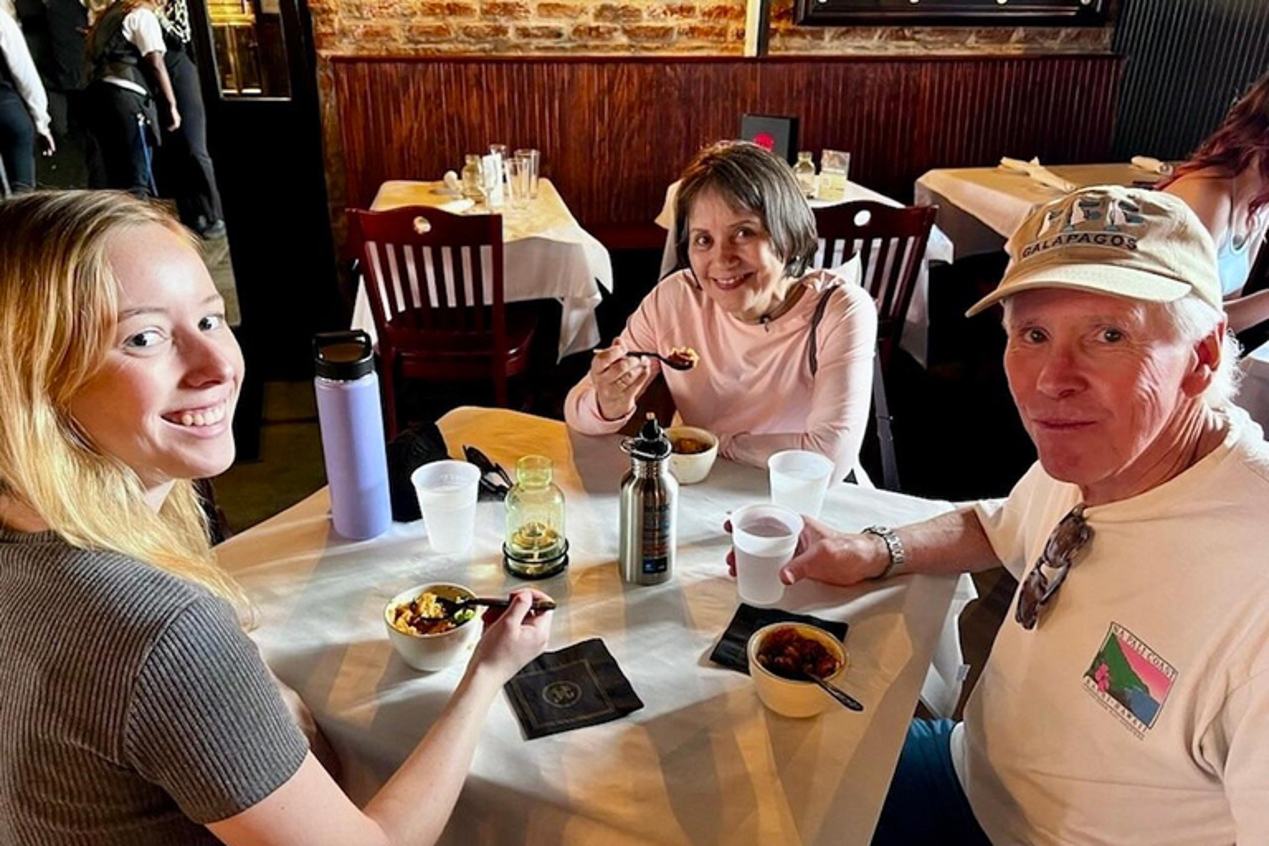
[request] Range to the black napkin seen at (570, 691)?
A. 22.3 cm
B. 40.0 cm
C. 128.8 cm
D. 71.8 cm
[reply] C.
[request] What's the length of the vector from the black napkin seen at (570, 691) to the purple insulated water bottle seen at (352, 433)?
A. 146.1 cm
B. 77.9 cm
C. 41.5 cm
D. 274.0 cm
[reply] C.
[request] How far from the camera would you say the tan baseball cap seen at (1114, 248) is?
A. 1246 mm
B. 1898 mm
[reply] A.
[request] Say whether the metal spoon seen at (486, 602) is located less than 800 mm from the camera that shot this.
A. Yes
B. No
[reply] B.
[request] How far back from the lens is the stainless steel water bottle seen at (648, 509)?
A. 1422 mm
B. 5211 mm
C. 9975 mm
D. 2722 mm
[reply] A.
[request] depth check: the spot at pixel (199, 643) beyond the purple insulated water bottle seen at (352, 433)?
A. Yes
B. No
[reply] B.
